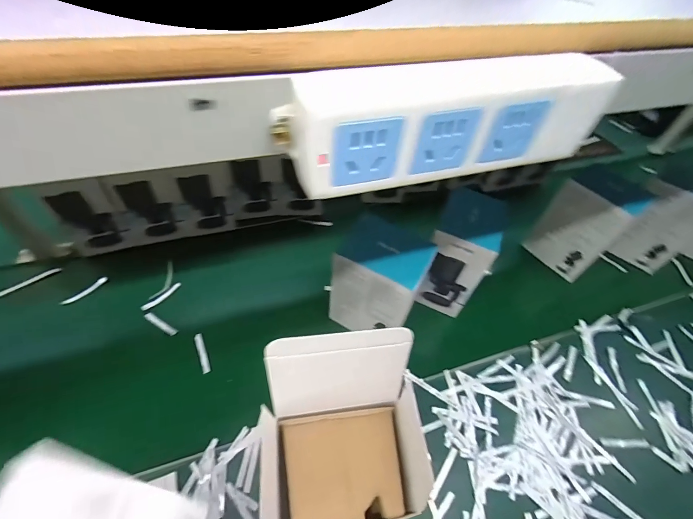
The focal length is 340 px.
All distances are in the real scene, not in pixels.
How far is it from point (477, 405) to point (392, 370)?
36.4 cm

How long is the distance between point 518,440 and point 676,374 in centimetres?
40.3

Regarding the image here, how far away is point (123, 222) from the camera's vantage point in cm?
74.6

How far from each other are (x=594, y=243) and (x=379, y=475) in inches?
29.63

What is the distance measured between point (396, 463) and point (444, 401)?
0.915 feet

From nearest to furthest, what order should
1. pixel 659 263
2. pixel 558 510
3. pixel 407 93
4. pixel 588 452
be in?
pixel 407 93 < pixel 558 510 < pixel 588 452 < pixel 659 263

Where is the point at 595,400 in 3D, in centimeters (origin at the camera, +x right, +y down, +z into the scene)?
(48.6, 27.5, 67.1)

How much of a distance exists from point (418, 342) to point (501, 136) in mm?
830

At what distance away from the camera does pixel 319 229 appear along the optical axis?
2.993 feet

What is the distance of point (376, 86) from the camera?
154 millimetres

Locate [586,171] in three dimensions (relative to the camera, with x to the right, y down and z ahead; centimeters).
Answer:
(62.0, -22.7, 88.6)

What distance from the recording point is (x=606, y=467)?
598 mm

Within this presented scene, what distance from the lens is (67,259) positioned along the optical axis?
31.92 inches

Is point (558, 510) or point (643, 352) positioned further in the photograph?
point (643, 352)

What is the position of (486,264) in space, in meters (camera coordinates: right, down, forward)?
(0.253, 0.010, 0.620)

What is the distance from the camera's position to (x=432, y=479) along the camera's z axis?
56.3 cm

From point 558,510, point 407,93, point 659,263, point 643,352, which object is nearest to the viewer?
point 407,93

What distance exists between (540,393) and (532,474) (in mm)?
149

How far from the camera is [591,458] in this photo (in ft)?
1.99

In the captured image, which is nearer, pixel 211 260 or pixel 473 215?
pixel 473 215

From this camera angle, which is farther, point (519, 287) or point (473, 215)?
point (519, 287)

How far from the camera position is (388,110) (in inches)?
5.97

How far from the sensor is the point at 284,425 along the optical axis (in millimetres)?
404
